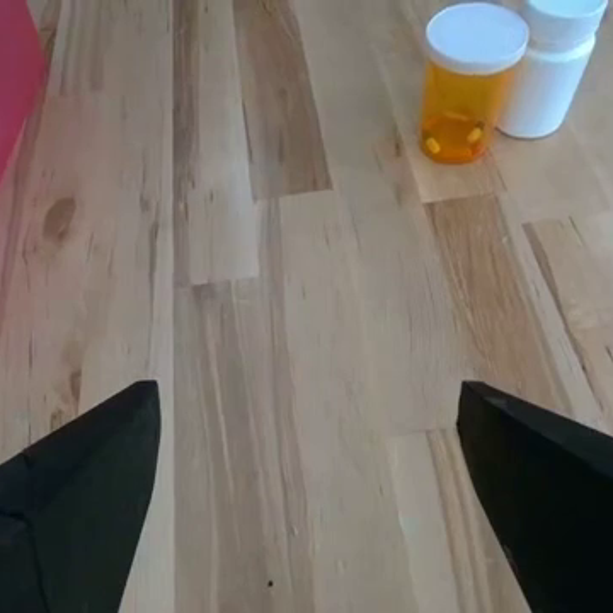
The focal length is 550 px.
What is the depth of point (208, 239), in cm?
29.2
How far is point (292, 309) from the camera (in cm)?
26.4
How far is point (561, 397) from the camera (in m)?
0.23
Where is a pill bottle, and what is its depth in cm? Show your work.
Position in the image: (477, 33)
Endpoints: (426, 80), (510, 85)
Span in pixels = √((510 - 426)² + (85 - 80)²) = 84 px
True span ≈ 3.9 cm
Depth = focal length × true span / span in pixels = 550 × 3.9 / 84 = 25.5 cm
